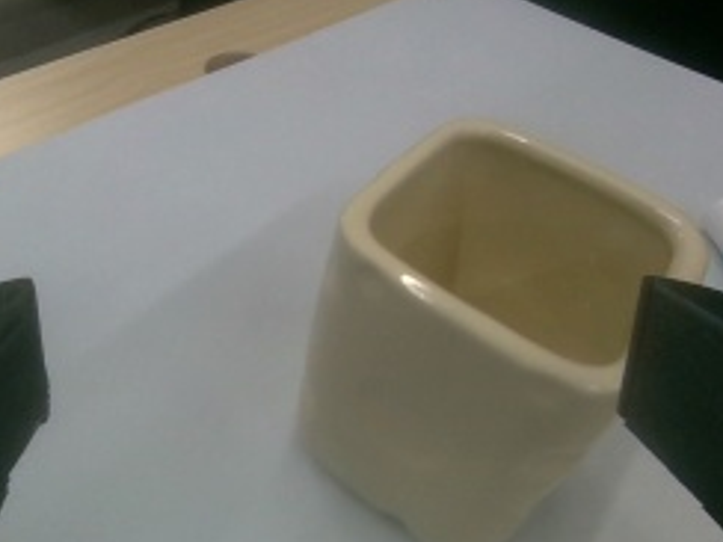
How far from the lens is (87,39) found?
161.0cm

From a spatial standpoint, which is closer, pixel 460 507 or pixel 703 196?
pixel 460 507

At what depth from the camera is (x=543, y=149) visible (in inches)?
7.92

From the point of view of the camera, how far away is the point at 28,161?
310 millimetres

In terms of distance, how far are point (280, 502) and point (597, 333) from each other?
4.66 inches

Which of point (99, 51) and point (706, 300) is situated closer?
point (706, 300)

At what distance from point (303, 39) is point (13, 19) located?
1.573 m

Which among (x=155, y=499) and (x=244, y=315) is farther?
(x=244, y=315)

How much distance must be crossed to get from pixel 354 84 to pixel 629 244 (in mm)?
261

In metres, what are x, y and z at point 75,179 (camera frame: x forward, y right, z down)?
(0.308, -0.144, -0.046)

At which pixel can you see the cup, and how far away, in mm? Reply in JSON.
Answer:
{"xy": [472, 353], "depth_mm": 149}

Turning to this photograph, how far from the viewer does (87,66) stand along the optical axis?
16.48 inches

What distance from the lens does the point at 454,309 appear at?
0.486 feet

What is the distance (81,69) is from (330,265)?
13.17 inches

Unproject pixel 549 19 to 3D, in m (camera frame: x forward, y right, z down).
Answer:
(0.539, 0.148, -0.202)

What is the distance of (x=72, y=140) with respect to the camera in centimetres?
32.8

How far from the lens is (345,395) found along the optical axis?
185 millimetres

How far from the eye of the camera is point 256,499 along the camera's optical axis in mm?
218
